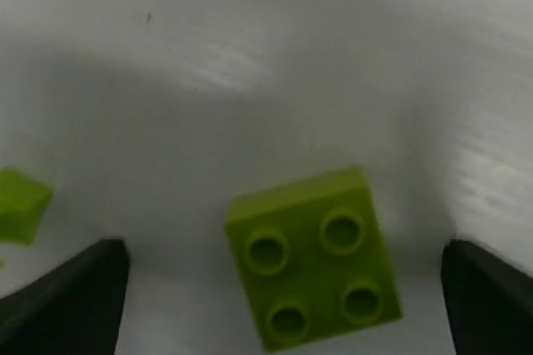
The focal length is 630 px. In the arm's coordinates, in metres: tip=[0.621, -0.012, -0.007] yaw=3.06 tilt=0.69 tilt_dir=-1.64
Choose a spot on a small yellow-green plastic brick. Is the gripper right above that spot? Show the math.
Small yellow-green plastic brick: pixel (305, 240)
Spot straight below the gripper: (282, 255)
Gap right in the picture ≈ 0.005 m
Gap up in the picture ≈ 0.008 m
Picture right, in the arm's axes = (cos(yaw), sin(yaw)) = (cos(3.06), sin(3.06)) = (-0.997, 0.082)
Picture up, in the arm's axes = (-sin(yaw), cos(yaw)) = (-0.082, -0.997)
Move = gap right * picture right + gap up * picture up = 0.005 * (-0.997, 0.082) + 0.008 * (-0.082, -0.997) = (-0.006, -0.008) m
Target = tip + move = (0.621, -0.012) + (-0.006, -0.008) = (0.615, -0.020) m
Distance to move = sqrt((-0.006)^2 + (-0.008)^2) = 0.010 m
Lined up (within 0.02 m)? 0.010 < 0.02, so yes
